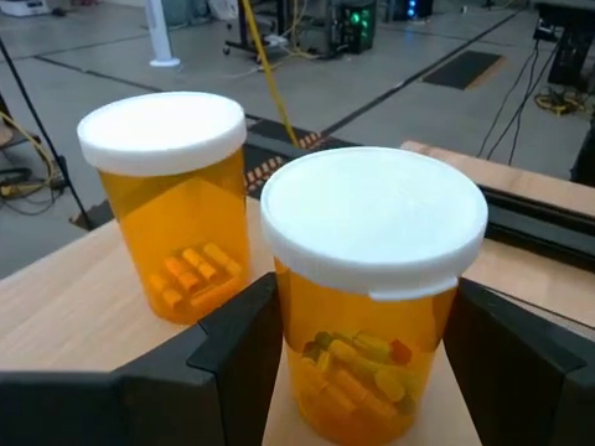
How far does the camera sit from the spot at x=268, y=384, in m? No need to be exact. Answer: 0.09 m
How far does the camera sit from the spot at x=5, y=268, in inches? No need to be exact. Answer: 64 in
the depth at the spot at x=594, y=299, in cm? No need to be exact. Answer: 33 cm
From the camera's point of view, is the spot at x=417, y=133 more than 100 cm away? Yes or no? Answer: Yes
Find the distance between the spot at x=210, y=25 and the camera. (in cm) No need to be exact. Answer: 513 cm
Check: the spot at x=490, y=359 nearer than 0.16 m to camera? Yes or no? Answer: Yes
